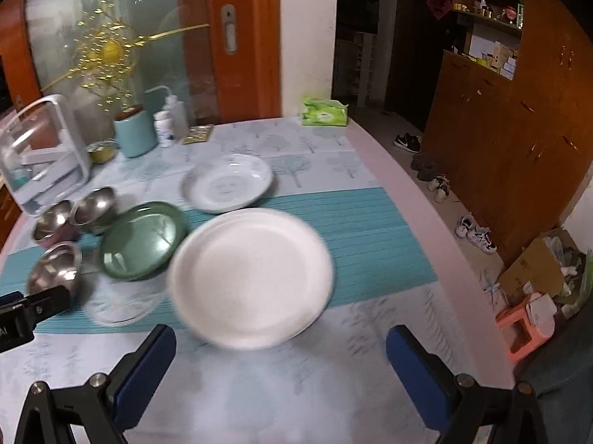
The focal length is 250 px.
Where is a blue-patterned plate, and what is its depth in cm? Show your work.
Pixel: (227, 182)
Edge pixels: (181, 195), (273, 171)
Apparent size = √((273 − 181)² + (195 − 171)²) = 95 px
Actual size ≈ 18.0 cm
Distance = focal length × actual size ÷ apparent size = 250 × 18.0 ÷ 95 = 47.4 cm
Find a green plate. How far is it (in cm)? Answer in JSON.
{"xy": [143, 240], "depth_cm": 38.9}
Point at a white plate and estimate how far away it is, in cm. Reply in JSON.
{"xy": [251, 276], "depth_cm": 34.7}
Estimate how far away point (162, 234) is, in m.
0.397
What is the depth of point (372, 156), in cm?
54.6
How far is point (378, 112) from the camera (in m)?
2.660
